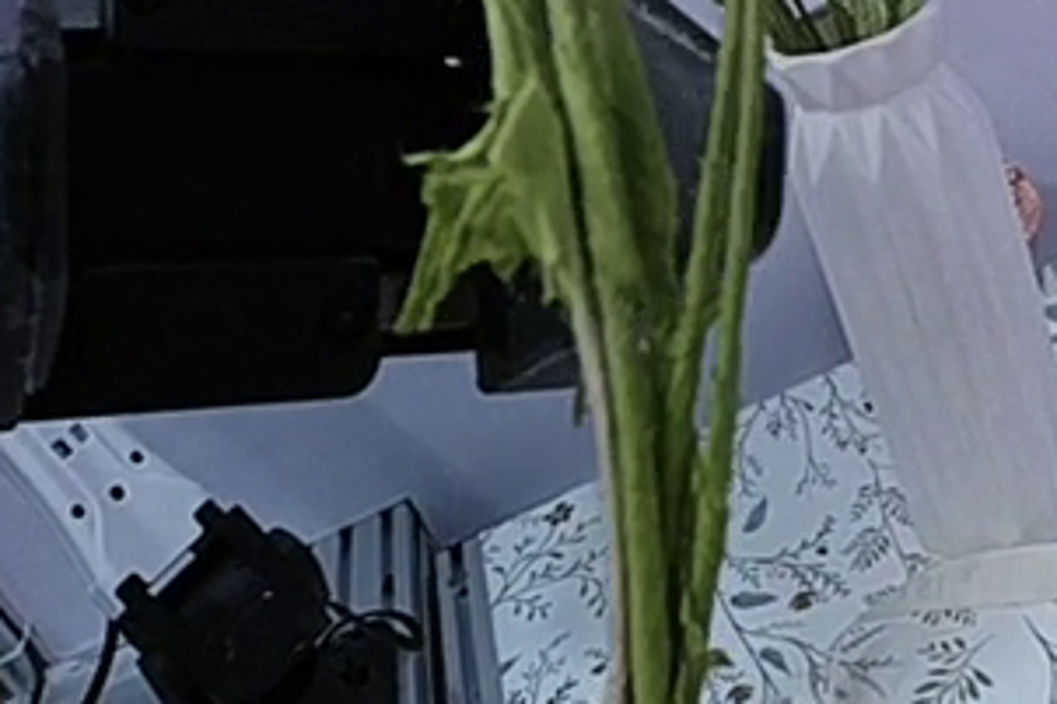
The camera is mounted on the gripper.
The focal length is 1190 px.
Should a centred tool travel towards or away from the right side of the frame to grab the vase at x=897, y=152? towards
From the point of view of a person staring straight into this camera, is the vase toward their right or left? left
